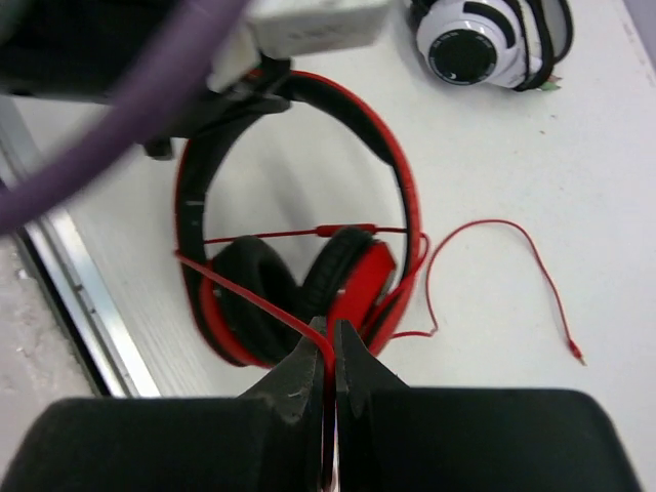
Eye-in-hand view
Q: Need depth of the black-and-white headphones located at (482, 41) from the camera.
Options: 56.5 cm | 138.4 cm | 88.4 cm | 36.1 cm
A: 36.1 cm
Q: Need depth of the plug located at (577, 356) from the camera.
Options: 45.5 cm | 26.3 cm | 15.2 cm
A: 45.5 cm
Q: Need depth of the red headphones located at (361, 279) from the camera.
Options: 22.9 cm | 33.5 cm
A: 22.9 cm
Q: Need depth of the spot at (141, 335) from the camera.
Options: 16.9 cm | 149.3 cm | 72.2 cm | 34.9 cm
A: 34.9 cm
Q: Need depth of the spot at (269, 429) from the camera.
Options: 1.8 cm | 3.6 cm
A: 3.6 cm
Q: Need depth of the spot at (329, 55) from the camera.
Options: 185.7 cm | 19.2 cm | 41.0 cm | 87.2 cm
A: 41.0 cm
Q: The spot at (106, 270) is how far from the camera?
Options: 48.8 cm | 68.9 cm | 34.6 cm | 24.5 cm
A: 34.6 cm
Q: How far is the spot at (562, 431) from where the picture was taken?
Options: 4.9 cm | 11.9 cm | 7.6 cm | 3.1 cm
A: 3.1 cm
